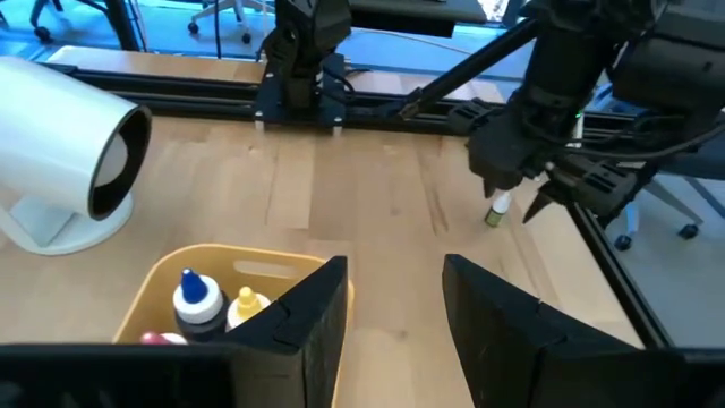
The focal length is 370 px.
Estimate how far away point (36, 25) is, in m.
2.292
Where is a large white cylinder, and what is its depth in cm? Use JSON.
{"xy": [64, 118], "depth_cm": 26.8}
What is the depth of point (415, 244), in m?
0.404
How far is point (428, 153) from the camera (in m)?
0.519
